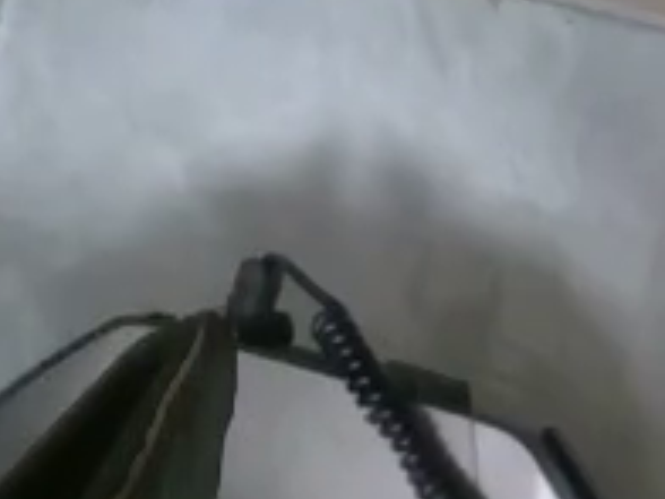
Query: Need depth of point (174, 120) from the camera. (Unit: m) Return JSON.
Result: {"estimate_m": 0.910}
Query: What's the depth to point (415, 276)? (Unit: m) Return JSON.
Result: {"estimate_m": 0.820}
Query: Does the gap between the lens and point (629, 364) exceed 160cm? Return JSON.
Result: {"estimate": false}
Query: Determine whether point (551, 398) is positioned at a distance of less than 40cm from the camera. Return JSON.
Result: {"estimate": false}
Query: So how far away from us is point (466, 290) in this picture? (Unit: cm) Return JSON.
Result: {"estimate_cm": 80.4}
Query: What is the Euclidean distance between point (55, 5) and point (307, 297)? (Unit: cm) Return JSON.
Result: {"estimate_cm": 43.7}
